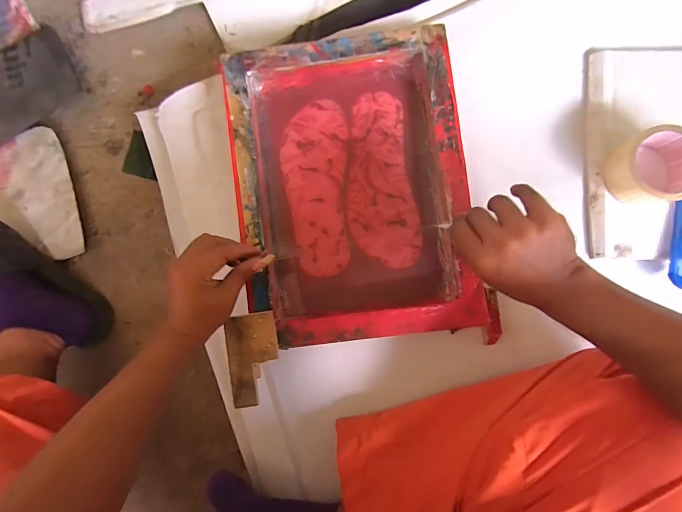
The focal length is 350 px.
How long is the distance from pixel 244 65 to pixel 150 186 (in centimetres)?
26.0

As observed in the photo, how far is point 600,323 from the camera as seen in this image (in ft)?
0.990

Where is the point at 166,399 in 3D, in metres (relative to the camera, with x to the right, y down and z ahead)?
(-0.191, 0.158, 0.386)

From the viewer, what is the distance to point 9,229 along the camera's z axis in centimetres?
55.8

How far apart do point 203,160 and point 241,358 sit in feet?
0.973

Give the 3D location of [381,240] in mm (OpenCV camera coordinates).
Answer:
(58, -22, 499)

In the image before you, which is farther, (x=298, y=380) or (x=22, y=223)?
(x=22, y=223)

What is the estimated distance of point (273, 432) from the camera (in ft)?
1.650

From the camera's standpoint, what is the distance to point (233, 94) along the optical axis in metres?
0.479

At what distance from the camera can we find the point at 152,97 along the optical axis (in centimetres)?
60.6

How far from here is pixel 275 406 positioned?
19.90 inches

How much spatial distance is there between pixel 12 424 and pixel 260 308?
318mm

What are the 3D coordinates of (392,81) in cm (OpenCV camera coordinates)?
(7.4, -24.9, 50.2)

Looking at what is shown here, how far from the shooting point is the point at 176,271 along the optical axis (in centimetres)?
36.9

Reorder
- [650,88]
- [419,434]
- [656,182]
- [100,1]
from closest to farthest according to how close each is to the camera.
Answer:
[419,434] < [656,182] < [650,88] < [100,1]

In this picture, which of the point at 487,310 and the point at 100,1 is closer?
the point at 487,310

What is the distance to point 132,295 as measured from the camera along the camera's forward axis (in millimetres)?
596

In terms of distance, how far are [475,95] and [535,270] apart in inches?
12.23

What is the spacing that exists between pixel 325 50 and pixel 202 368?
0.512 m

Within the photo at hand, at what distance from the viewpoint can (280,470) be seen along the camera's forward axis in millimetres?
501

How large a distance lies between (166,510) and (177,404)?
0.536 feet

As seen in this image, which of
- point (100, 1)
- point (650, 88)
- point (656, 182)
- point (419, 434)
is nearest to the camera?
point (419, 434)

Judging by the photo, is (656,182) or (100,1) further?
(100,1)
